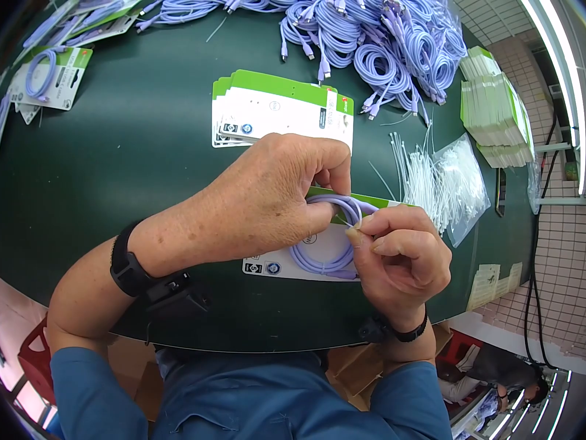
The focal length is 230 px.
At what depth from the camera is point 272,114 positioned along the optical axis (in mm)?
267

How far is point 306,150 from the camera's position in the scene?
0.461ft

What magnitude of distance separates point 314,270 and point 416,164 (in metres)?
0.279

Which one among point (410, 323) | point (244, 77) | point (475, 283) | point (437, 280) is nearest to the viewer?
point (437, 280)

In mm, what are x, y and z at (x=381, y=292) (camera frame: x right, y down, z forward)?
(78, 64, 180)

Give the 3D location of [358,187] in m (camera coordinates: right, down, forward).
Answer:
(0.096, -0.048, 0.320)

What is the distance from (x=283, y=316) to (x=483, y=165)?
649 mm

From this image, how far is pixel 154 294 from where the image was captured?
158 mm

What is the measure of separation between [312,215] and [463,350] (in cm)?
215.9

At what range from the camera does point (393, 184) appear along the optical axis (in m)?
0.339

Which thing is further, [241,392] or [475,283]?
[475,283]

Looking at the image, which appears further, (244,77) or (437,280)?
(244,77)

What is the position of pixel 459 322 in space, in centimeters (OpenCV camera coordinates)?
(118.7, 74.5, 115.6)

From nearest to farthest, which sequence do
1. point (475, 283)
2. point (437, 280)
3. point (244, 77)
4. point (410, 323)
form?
point (437, 280) → point (410, 323) → point (244, 77) → point (475, 283)

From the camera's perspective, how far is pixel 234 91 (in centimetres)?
25.2

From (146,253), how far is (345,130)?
0.290m

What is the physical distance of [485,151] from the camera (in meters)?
0.438

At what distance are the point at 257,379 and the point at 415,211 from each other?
29.3 cm

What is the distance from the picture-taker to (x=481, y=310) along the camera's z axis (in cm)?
101.5

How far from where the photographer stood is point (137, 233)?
0.437ft

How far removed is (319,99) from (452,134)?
0.351 m

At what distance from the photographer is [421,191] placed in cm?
34.8
